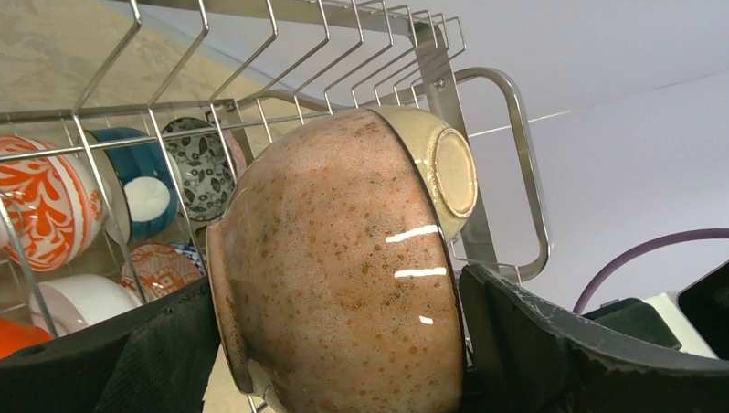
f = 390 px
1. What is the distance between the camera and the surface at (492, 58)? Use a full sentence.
The distance between the lens and the surface at (492, 58) is 63.0 cm.
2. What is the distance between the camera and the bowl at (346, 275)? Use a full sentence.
The distance between the lens and the bowl at (346, 275) is 10.3 cm.
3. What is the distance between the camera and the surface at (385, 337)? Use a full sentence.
The distance between the lens and the surface at (385, 337) is 10.3 cm.
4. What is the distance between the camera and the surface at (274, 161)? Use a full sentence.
The distance between the lens and the surface at (274, 161) is 12.0 cm.
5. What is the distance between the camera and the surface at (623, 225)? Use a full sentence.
The distance between the lens and the surface at (623, 225) is 68.6 cm.
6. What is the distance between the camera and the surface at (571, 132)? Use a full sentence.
The distance between the lens and the surface at (571, 132) is 77.4 cm.
